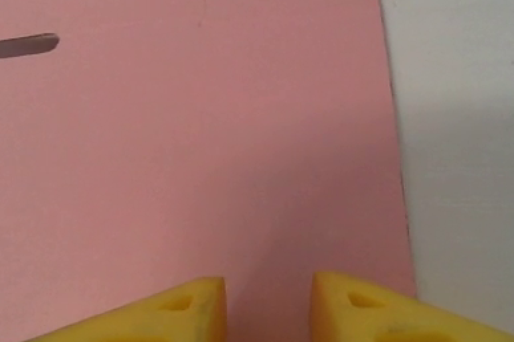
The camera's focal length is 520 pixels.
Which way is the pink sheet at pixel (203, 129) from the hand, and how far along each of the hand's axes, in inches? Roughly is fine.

left 1 / up 1 / forward 1

